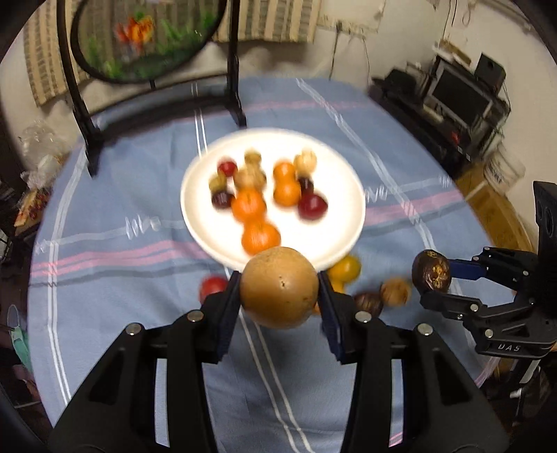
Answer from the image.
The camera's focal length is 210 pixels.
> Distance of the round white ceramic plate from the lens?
12.4 inches
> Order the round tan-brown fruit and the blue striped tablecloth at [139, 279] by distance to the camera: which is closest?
the round tan-brown fruit
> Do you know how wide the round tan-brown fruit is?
1.6 inches
